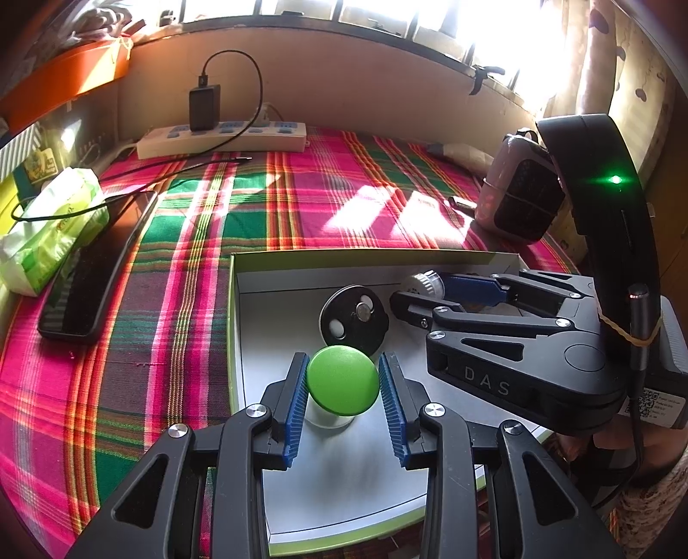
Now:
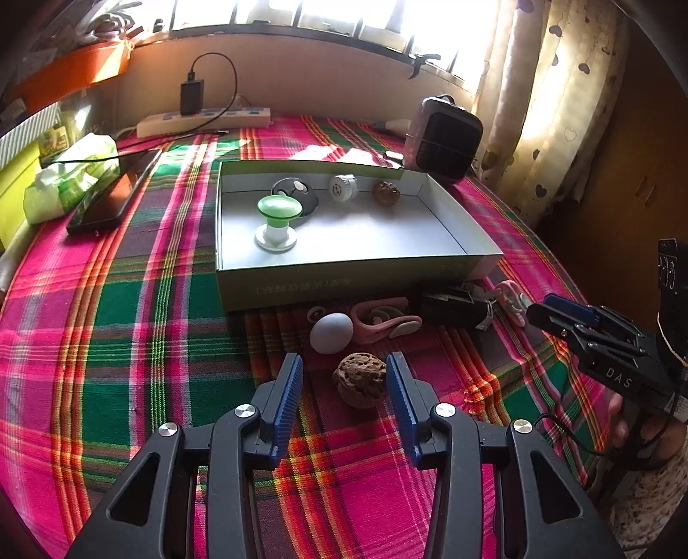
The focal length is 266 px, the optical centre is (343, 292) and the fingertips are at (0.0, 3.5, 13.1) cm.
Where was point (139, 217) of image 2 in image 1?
[123, 328]
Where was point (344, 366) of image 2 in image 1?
out of view
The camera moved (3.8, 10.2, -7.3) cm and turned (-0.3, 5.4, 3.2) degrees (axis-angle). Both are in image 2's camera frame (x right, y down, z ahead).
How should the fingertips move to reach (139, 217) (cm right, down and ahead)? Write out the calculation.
Same point in image 1: (123, 328)
Lens distortion: too large to triangulate
Estimated depth ≈ 18.7 cm
Right of the camera ≈ -19.2 cm
Down from the camera ≈ -7.1 cm
From the fingertips = (right, down, depth) - fingertips = (-19.2, -7.1, 18.7) - (0.0, 3.5, 13.1) = (-19.2, -10.6, 5.6) cm
Is that point where the fingertips would close? no
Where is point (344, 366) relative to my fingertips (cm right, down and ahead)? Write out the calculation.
Same point in image 1: out of view, so can't triangulate
Estimated depth ≈ 12.7 cm
Right of the camera = (x - centre x) × depth / focal length = (344 - 343) × 12.7 / 266 = 0.0 cm
Down from the camera = (y - centre y) × depth / focal length = (366 - 292) × 12.7 / 266 = 3.5 cm
From the fingertips = (right, down, depth) - fingertips = (0.0, 3.5, 12.7) - (0.0, 3.5, 13.1) = (0.0, 0.0, -0.4) cm
Is that point where the fingertips would close? yes
